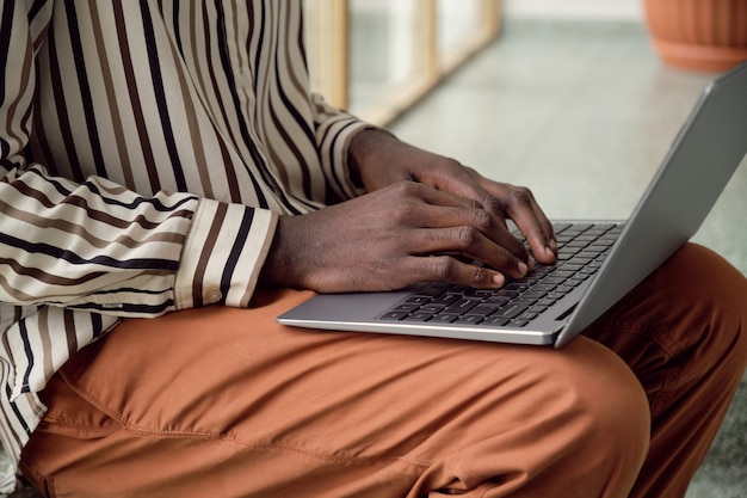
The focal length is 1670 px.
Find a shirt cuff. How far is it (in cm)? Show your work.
Position in the image: (223, 254)
Edges: (191, 307), (251, 208)
Apparent size = sqrt((251 - 191)^2 + (307 - 208)^2) = 116 px
Actual size ≈ 8.8 cm
Distance from the camera = focal length * actual size / apparent size = 1670 * 8.8 / 116 = 126.7 cm
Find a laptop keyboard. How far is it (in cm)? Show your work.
Position in the image: (516, 293)
Edges: (382, 319), (621, 231)
Apparent size = sqrt((621 - 382)^2 + (319 - 231)^2) = 255 px
Actual size ≈ 19.2 cm
Distance from the camera = focal length * actual size / apparent size = 1670 * 19.2 / 255 = 125.7 cm
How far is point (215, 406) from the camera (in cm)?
127.8
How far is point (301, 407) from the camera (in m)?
1.256
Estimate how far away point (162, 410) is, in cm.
129.2
